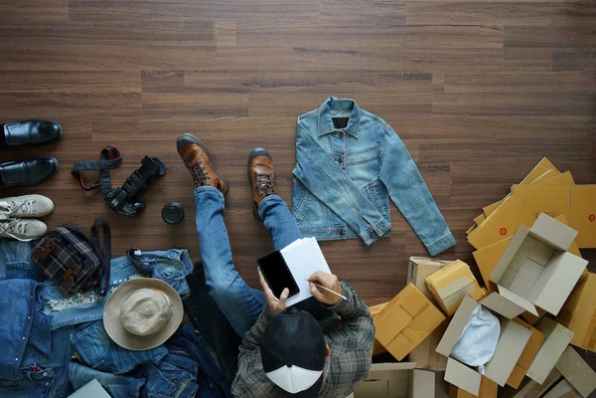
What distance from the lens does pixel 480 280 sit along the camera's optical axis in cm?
208

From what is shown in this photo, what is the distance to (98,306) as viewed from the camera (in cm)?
187

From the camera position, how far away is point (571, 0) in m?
2.07

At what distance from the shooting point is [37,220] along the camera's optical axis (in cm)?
195

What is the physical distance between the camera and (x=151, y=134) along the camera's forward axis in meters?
1.99

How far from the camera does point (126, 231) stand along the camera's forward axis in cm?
200

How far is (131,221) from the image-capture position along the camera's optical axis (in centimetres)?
200

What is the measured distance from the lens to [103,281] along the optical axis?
6.22 ft

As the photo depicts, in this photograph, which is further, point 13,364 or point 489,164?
point 489,164

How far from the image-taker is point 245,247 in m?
2.02

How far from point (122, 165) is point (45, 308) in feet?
2.24

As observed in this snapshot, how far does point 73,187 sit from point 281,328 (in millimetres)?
1277

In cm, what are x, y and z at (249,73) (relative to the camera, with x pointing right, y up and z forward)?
(-22, 57, 200)

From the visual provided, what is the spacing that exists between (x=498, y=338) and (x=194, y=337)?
1.28 meters

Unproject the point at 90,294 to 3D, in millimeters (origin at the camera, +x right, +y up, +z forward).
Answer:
(-886, -406, 1888)

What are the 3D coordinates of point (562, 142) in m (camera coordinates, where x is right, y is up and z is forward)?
(1.26, 0.27, 2.10)

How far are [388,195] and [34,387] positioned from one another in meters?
1.70

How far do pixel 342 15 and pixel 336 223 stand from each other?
3.09 feet

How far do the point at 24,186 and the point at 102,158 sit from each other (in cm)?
37
